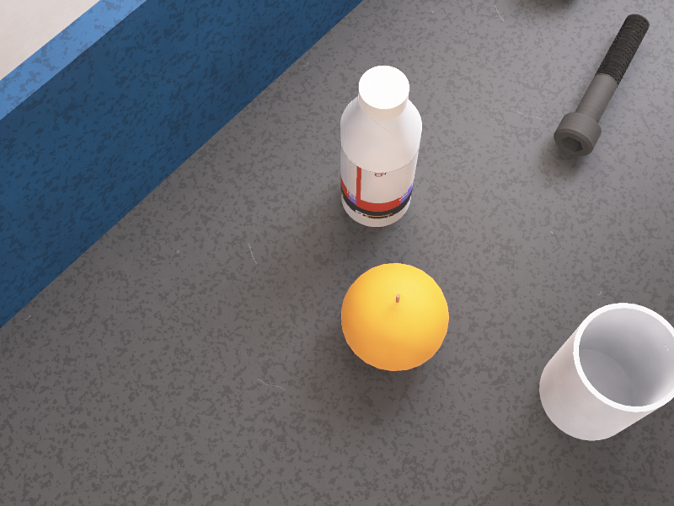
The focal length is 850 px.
camera depth of the bolt at x=601, y=90: 25.4 in
camera depth of the bottle at x=379, y=148: 20.9 in
camera depth of the spot at pixel x=425, y=132: 26.1 in
